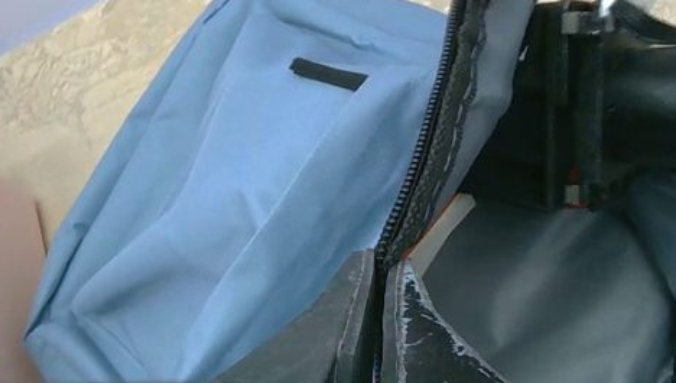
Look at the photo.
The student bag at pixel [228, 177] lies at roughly 397 mm from the camera.
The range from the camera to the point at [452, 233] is 383 mm.
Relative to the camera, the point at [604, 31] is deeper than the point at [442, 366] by 173 mm.
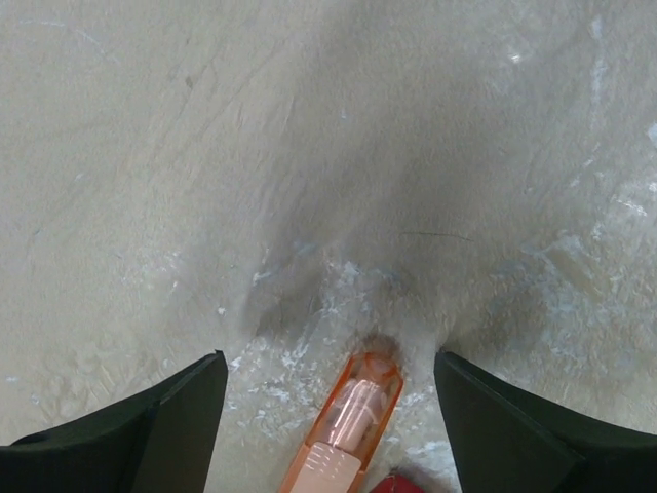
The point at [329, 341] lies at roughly 159 mm from the camera.
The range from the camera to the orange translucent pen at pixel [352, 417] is 151 mm.
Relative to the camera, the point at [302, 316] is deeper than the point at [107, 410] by 65 mm.
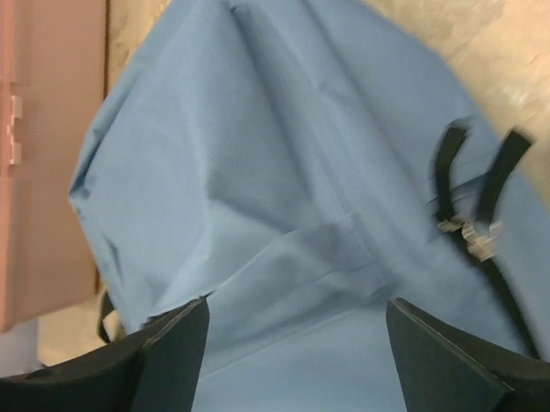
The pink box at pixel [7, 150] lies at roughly 399 mm from the camera.
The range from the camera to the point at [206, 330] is 144 mm.
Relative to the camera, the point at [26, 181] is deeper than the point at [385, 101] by 220 mm.
